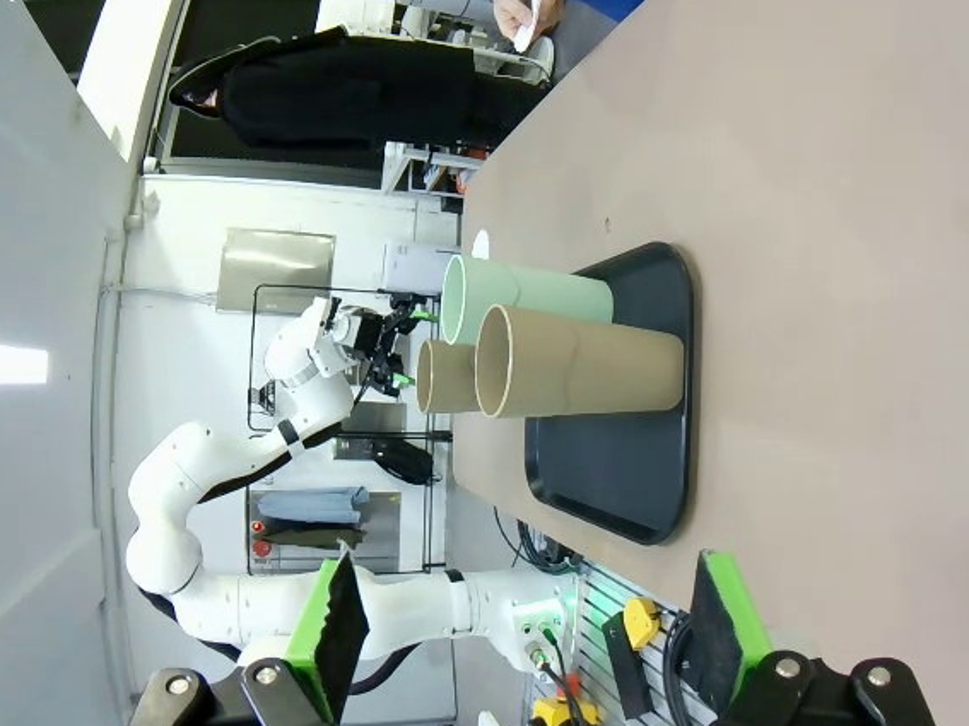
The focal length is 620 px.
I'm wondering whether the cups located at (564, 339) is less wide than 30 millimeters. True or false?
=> false
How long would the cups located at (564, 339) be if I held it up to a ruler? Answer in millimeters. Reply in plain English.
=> Along its longest axis, the cups located at (564, 339) measures 169 millimeters.
